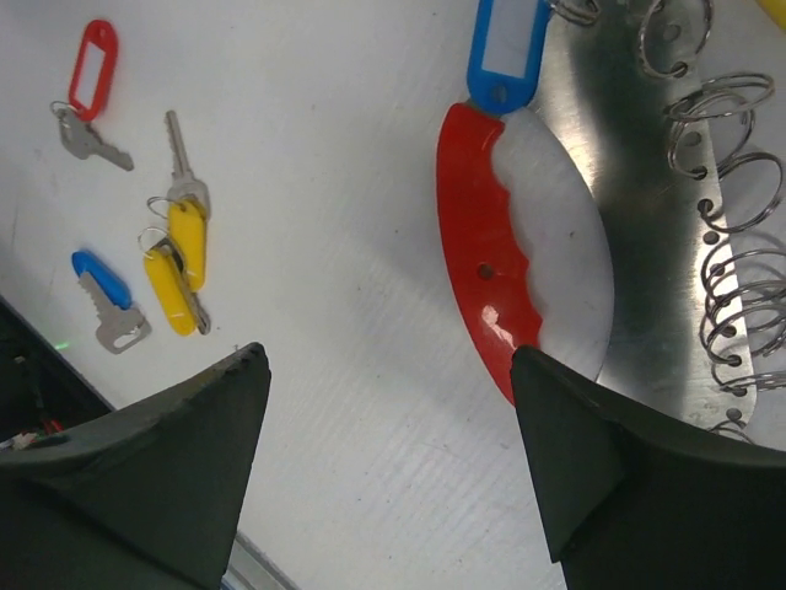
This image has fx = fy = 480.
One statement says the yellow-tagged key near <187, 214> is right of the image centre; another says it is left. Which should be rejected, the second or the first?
The first.
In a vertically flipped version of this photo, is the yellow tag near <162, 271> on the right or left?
Left.
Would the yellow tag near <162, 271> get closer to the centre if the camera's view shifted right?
No.
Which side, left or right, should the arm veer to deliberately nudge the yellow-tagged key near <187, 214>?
Left.
